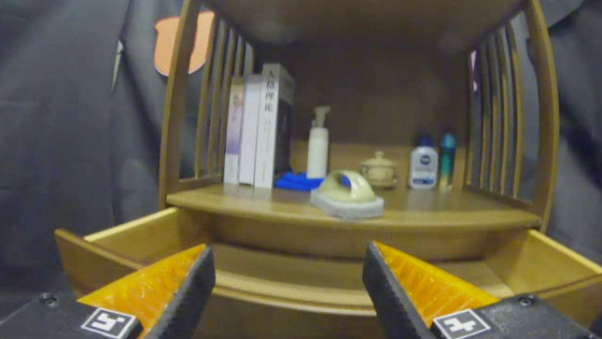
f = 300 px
1. Is the pale green tape dispenser at column 348, row 193 nearer the camera than the small lidded jar at column 379, row 168 is? (yes/no)
yes
2. Is the countertop stand books at column 259, row 128 more than 200mm from where the picture was taken? (yes/no)
yes
3. Give me the range from the camera to pixel column 328, row 285.
386mm
4. Can you tell how far pixel column 343, row 33 is from the camera?
569mm
5. Pixel column 161, row 308 from the small lidded jar at column 379, row 168, distance?
567mm
6. Taking depth into account, what's the distance between pixel column 476, row 248 and the countertop stand books at column 259, row 128?
465mm
7. If I drew a straight line from the pale green tape dispenser at column 348, row 193 to the teal bottle at column 447, row 160, how long would it be?
378mm
8. Find the distance between the teal bottle at column 447, row 160 and the camera.
631mm
